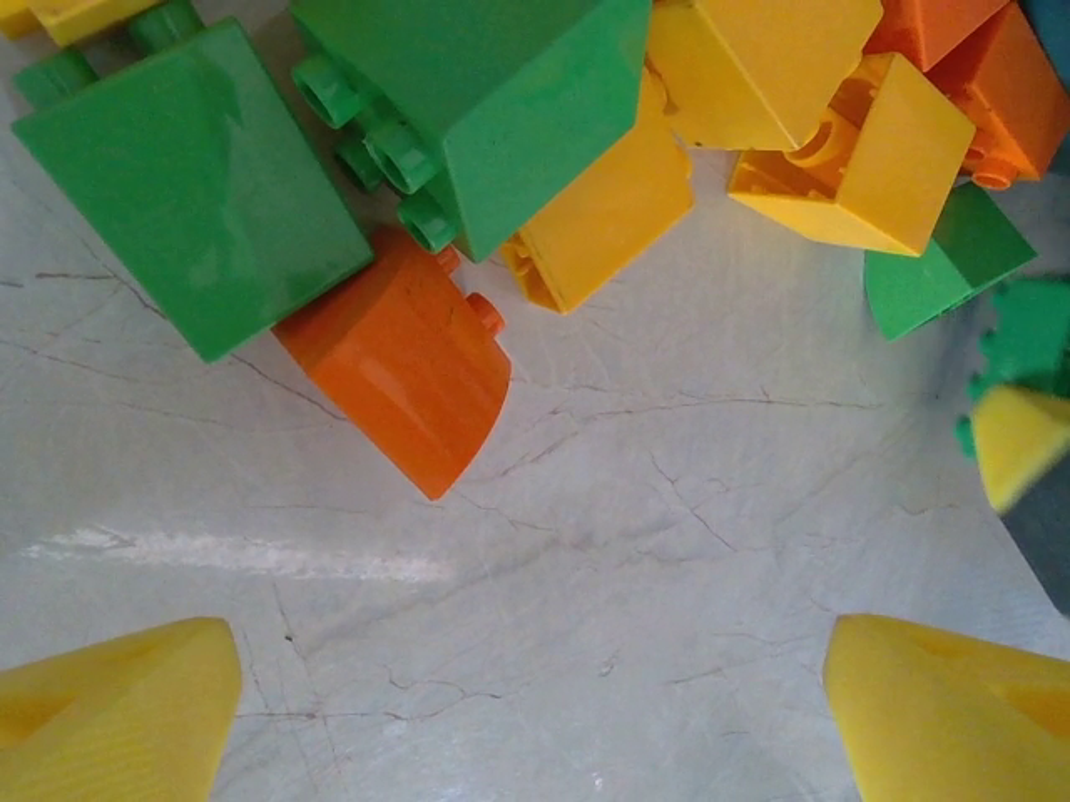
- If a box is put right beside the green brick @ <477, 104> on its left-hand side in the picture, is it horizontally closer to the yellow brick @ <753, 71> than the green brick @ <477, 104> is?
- no
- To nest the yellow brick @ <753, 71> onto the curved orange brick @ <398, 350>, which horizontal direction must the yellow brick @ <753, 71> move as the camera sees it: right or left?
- left
